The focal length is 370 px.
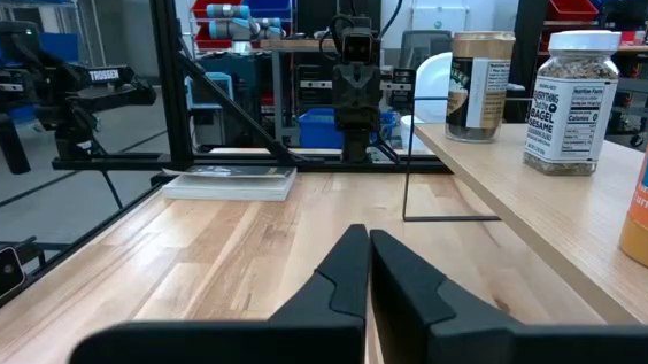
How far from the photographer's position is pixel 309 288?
0.068m

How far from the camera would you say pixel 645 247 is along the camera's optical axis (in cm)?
16.4

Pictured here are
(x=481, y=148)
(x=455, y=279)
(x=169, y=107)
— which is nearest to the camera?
(x=481, y=148)

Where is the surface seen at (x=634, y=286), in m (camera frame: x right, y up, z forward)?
(0.133, -0.045, 0.155)

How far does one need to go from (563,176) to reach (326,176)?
1.594 feet

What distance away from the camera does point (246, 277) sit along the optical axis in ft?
1.381

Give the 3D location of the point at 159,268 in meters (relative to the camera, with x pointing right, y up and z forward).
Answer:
(-0.193, -0.101, 0.442)

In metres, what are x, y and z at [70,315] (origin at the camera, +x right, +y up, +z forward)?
(-0.244, -0.129, 0.364)

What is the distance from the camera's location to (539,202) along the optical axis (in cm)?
24.0

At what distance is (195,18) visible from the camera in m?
3.409

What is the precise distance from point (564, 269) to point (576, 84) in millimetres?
156

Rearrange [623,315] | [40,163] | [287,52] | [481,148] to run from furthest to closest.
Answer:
[40,163] → [287,52] → [481,148] → [623,315]

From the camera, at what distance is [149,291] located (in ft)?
1.309

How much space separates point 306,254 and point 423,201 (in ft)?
0.811

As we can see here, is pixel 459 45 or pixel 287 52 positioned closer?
pixel 459 45

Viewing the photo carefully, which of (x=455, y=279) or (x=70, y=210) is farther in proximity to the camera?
(x=70, y=210)

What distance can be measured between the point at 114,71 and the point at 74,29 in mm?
4221

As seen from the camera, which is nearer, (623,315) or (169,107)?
(623,315)

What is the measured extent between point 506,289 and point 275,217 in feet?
1.068

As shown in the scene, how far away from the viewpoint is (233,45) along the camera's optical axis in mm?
2552

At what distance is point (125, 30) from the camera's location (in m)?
4.719

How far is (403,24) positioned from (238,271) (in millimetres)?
4794

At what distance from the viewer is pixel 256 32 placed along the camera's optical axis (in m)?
2.575
